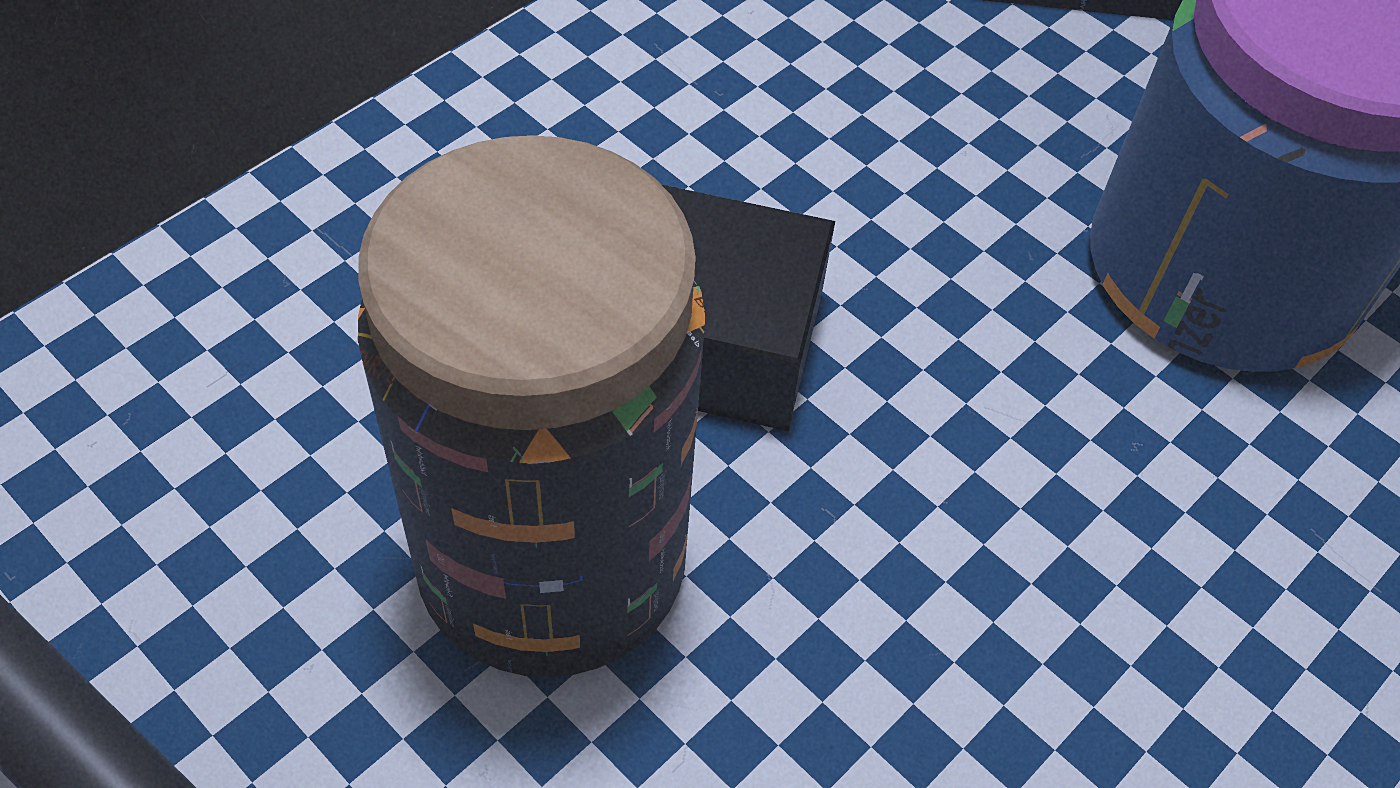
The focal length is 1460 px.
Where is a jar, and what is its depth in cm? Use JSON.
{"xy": [536, 395], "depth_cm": 25.4}
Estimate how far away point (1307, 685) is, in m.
0.362
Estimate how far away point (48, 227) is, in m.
1.510
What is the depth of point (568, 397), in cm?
25.7
